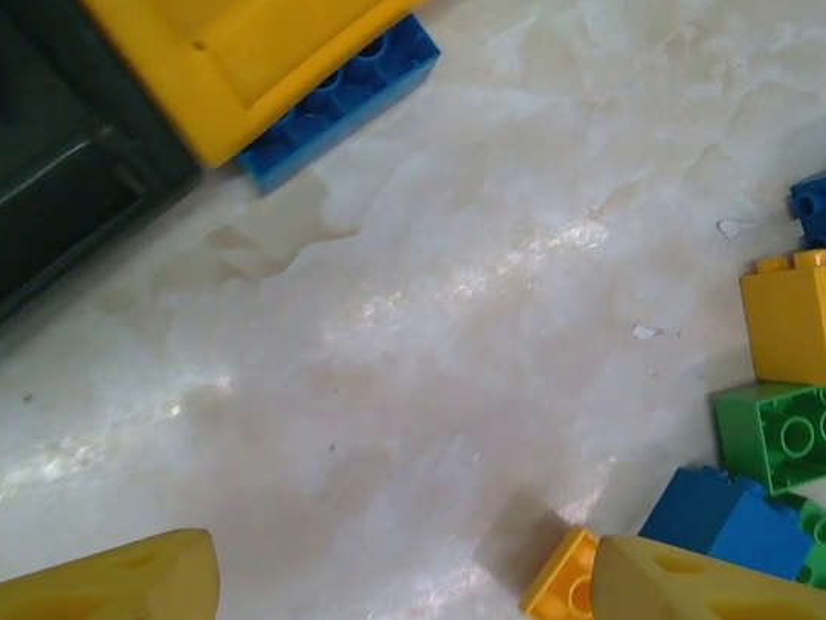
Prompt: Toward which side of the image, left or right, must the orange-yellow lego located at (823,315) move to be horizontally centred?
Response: Left.

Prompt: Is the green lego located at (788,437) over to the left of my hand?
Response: Nope.

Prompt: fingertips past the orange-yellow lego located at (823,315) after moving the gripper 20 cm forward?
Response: Yep.

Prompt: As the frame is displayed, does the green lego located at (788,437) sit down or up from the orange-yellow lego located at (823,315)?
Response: Down.

